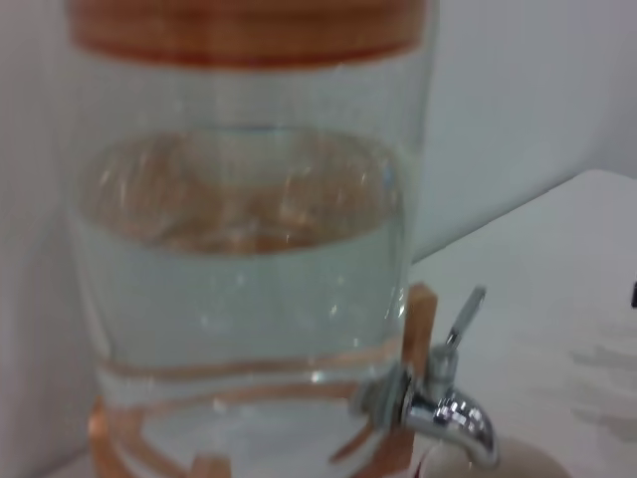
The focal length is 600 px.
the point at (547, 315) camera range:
543 millimeters
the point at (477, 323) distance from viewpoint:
530 millimeters
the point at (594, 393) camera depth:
457 millimeters
